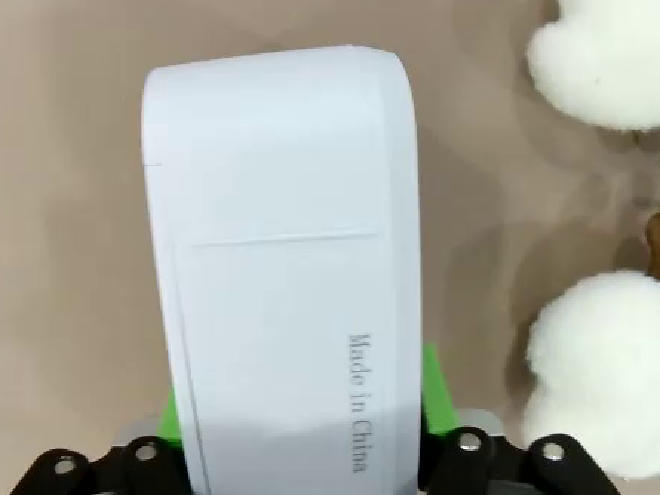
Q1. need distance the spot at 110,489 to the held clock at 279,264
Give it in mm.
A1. 56 mm

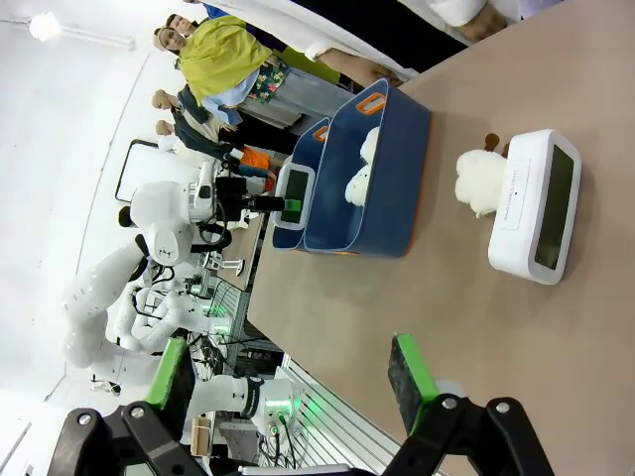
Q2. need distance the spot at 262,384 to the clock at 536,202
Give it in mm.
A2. 987 mm

